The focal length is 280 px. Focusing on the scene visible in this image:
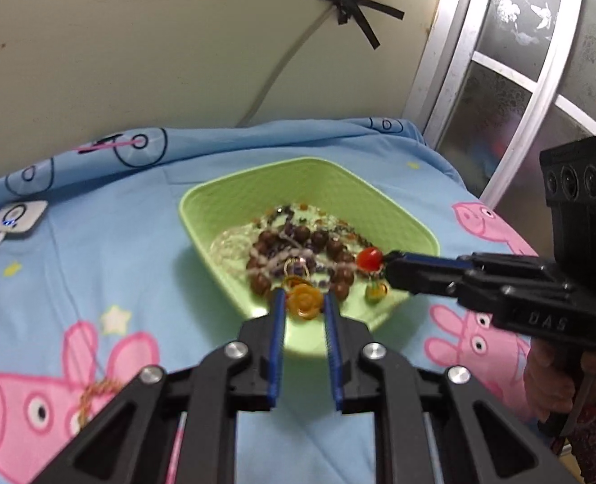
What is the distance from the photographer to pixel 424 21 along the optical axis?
0.39m

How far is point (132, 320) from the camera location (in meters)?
0.17

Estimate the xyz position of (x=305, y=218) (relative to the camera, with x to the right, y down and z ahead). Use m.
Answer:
(0.007, -0.023, 0.279)

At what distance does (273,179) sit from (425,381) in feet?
0.76

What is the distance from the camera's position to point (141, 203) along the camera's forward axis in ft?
0.86

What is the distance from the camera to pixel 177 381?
0.228 feet

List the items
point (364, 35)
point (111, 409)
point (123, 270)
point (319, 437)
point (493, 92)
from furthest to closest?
1. point (493, 92)
2. point (364, 35)
3. point (123, 270)
4. point (319, 437)
5. point (111, 409)

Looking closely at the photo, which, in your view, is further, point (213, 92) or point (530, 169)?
point (530, 169)

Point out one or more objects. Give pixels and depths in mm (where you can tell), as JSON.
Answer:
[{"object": "yellow rose ring", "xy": [302, 301]}, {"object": "white charger puck", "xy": [18, 217]}, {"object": "green basket", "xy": [312, 173], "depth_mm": 289}, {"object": "amber bead bracelet", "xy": [94, 397]}, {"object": "red bead", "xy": [369, 257], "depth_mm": 156}, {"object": "glass door", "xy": [524, 84]}]

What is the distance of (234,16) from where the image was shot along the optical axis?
0.819 feet

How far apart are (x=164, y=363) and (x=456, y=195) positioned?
17.78 inches

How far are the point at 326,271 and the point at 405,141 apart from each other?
0.35 metres

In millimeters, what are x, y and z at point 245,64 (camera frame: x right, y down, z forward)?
(-70, -233, 309)

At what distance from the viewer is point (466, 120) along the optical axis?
48.5cm

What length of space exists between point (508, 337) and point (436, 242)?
14.3 cm

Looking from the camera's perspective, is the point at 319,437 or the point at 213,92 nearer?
the point at 319,437

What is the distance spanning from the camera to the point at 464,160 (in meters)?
0.53

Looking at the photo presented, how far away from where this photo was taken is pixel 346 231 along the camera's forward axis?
0.864ft
